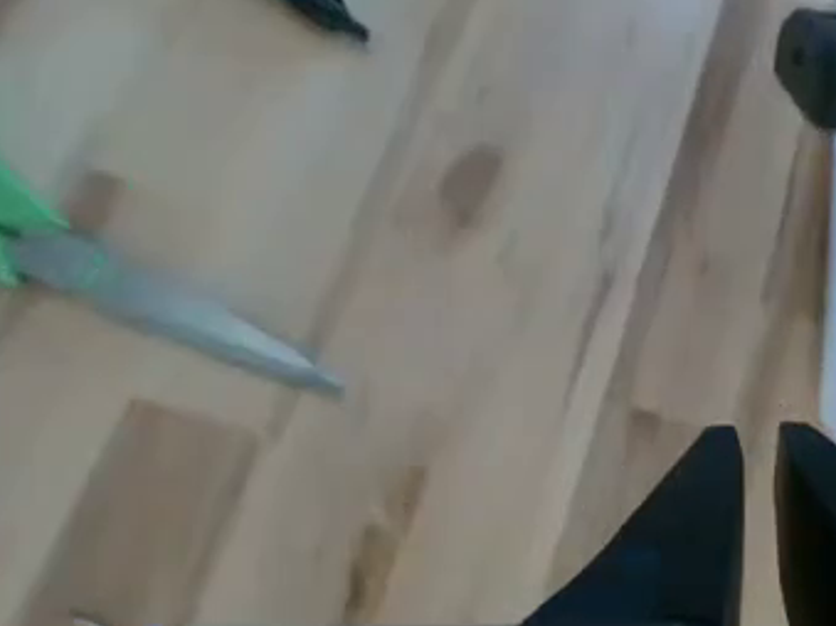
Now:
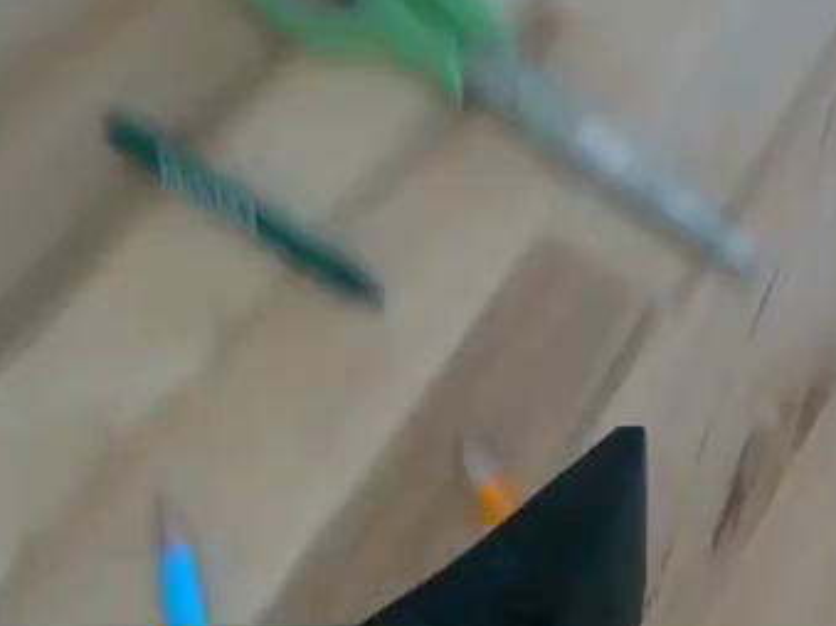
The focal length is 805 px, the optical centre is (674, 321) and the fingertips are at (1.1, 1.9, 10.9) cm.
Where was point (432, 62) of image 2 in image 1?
out of view
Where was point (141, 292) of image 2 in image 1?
out of view
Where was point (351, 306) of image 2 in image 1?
out of view
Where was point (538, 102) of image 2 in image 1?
[102, 276]
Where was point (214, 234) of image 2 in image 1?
out of view
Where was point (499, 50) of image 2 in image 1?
[51, 234]
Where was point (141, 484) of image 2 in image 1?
out of view
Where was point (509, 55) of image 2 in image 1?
[62, 236]
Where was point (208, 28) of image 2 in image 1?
out of view
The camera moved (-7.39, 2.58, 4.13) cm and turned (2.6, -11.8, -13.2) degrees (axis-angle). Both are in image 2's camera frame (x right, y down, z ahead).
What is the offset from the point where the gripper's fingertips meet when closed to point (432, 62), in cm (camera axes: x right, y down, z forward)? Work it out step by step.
In image 1: out of view, so can't triangulate
Estimated depth ≈ 22.5 cm
Right of the camera = (x − centre x) × depth ÷ focal length = (432 − 674) × 22.5 ÷ 805 = -6.8 cm
Down from the camera = (y − centre y) × depth ÷ focal length = (62 − 321) × 22.5 ÷ 805 = -7.2 cm
Offset = (right, down, depth) − fingertips = (-6.8, -7.2, 22.5) − (1.1, 1.9, 10.9) = (-7.9, -9.1, 11.6) cm
If I closed now, would that point be between the fingertips? no
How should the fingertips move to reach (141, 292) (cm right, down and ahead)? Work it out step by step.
In image 1: out of view, so can't triangulate
Estimated depth ≈ 20.1 cm
Right of the camera ≈ -13.5 cm
Down from the camera ≈ -0.8 cm
Offset = (right, down, depth) − fingertips = (-13.5, -0.8, 20.1) − (1.1, 1.9, 10.9) = (-14.6, -2.7, 9.2) cm
If I closed now, would that point be between the fingertips? no
